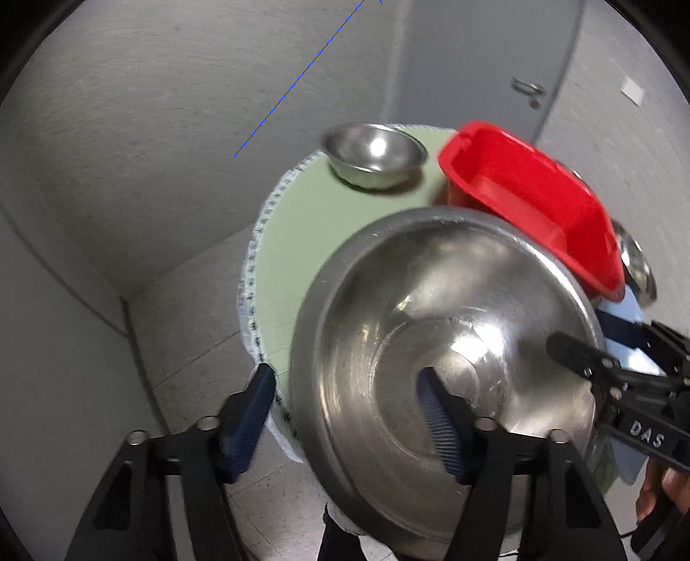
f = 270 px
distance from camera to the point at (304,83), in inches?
32.2 in
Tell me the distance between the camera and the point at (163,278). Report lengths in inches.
43.6 in
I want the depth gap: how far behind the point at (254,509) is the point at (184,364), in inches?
10.6 in
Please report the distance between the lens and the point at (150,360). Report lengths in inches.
41.8 in
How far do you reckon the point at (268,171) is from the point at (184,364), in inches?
38.1 in
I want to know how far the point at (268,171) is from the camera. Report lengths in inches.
42.0 in
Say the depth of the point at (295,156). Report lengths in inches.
43.4 in
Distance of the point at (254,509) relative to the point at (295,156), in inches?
61.6 in
